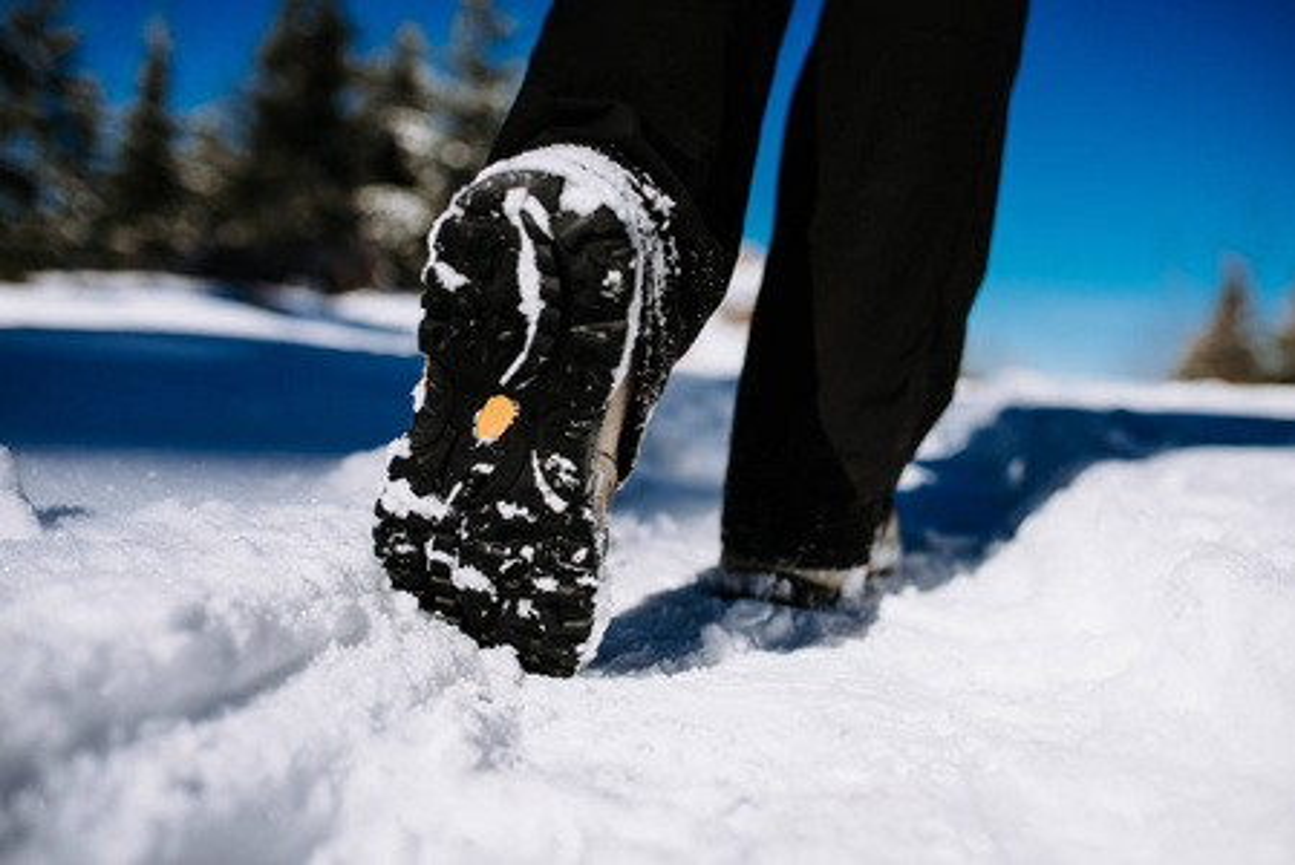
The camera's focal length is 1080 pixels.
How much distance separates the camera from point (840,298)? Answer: Close to 0.687 m.
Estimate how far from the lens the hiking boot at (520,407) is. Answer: It's 0.543 m away.
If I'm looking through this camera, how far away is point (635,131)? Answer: I'd say 0.584 m.
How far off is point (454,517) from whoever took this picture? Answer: Roughly 0.538 m.
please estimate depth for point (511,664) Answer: Close to 0.543 m.
